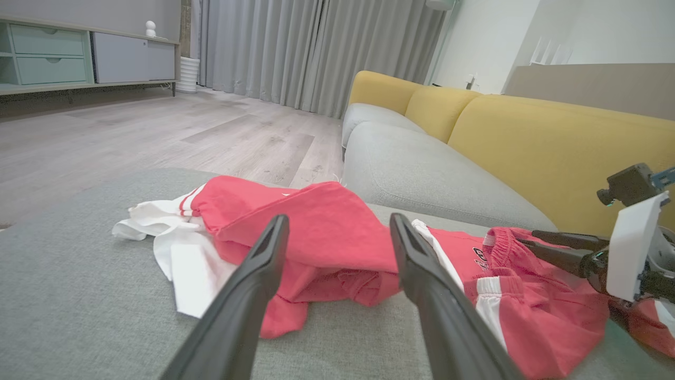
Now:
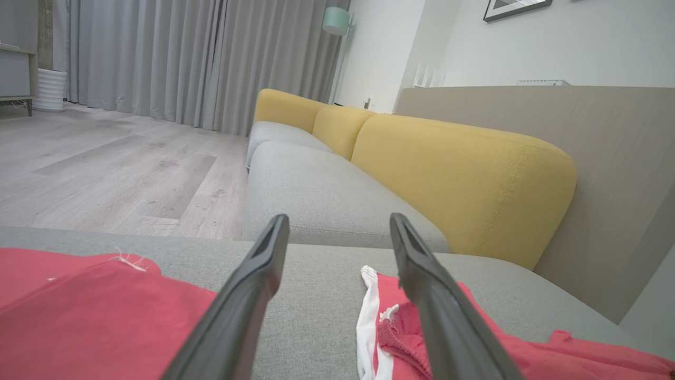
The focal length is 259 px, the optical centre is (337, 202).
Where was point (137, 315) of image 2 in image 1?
[354, 218]
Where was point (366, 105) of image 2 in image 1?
[469, 85]
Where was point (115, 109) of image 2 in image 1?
[233, 92]
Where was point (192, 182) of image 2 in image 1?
[296, 157]
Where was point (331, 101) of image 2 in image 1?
[428, 81]
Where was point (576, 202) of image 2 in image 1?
out of view
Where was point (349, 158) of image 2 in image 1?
[446, 141]
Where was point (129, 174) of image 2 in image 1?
[248, 147]
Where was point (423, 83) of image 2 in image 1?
[542, 60]
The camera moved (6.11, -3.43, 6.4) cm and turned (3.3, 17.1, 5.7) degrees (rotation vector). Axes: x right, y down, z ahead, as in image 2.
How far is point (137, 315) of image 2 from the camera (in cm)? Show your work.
Same point in image 1: (354, 218)
Lens distortion: small
Corrected for the turn = (354, 218) rotated by (-3.3, -17.1, -5.7) degrees = (278, 236)
Disparity in x = 278 - 137 = 141 px
Pixels from centre = 278 - 337 = -59 px
Depth = (focal length * move right - pixels from centre * move ahead) / disparity = (259 * 6.11 - (-59) * 6.4) / 141 = (1582.49 - (-377.6)) / 141 = 1960.09 / 141 = 13.9 cm
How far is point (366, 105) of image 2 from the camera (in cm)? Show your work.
Same point in image 1: (469, 85)
Lens distortion: small
Corrected for the turn = (469, 85) rotated by (-3.3, -17.1, -5.7) degrees = (371, 105)
Disparity in x = 371 - 366 = 5 px, too small to triangulate
Estimated depth: about 234.2 cm
